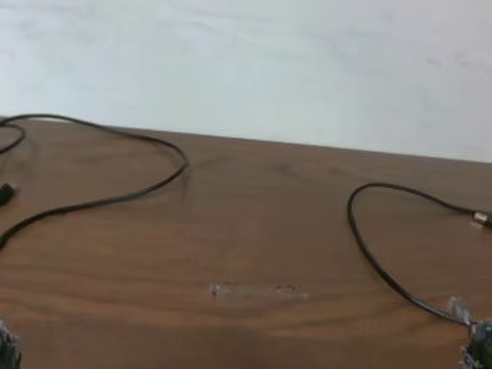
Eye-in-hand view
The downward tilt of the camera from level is 29 degrees.
